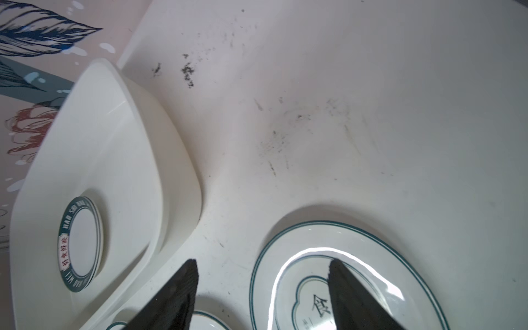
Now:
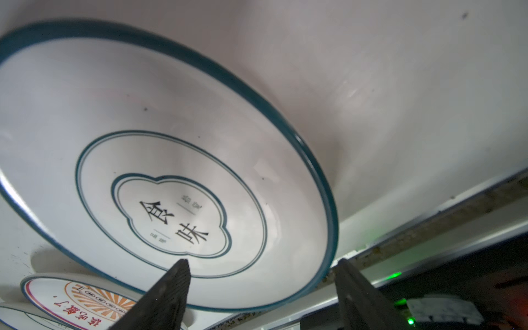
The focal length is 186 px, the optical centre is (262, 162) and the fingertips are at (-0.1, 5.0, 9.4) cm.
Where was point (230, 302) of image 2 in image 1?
out of view
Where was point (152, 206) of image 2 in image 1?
[320, 301]
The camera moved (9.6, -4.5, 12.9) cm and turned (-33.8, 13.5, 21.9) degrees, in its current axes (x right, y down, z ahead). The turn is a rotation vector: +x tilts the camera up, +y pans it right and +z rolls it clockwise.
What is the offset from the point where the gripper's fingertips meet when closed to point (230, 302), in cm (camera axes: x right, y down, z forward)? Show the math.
In image 1: out of view, so can't triangulate
Depth ≈ 14.8 cm
Right of the camera ≈ -2.6 cm
Down from the camera ≈ 10.5 cm
From the fingertips = (right, down, depth) - fingertips = (-2.6, 10.5, 14.8) - (-0.1, 5.0, 9.4) = (-2.5, 5.5, 5.4) cm
Would closing now pinch that exact spot? no
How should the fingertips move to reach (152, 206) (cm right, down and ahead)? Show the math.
In image 1: (320, 301)
Lens distortion: small
Corrected for the turn = (320, 301) rotated by (33.8, -13.5, -21.9) degrees = (287, 154)
Shift in x = 287 - 152 = 135 px
Pixels from centre = 287 - 262 = 25 px
Depth = (focal length * move right - pixels from centre * move ahead) / shift = (186 * 9.6 - 25 * 12.9) / 135 = (1785.6 - 322.5) / 135 = 1463.1 / 135 = 10.8 cm
Right of the camera ≈ -6.4 cm
Down from the camera ≈ 2.4 cm
From the fingertips = (right, down, depth) - fingertips = (-6.4, 2.4, 10.8) - (-0.1, 5.0, 9.4) = (-6.3, -2.6, 1.4) cm
Would closing now pinch that exact spot? no
